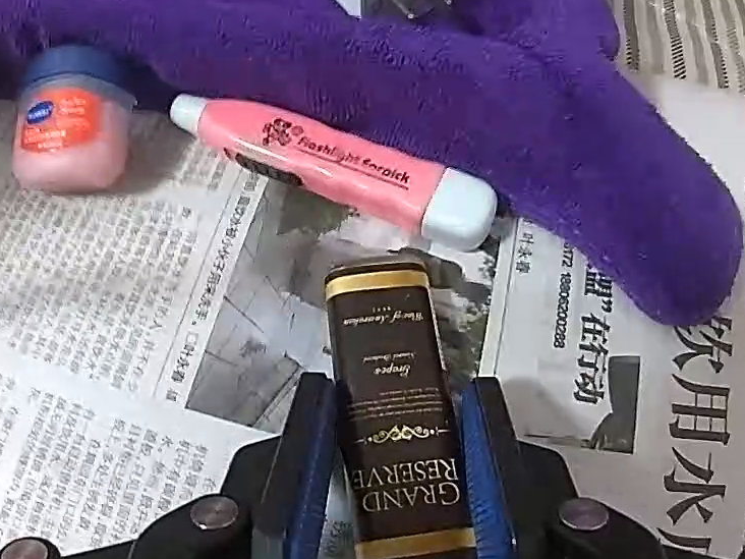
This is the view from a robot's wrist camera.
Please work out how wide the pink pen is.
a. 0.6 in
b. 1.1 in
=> a
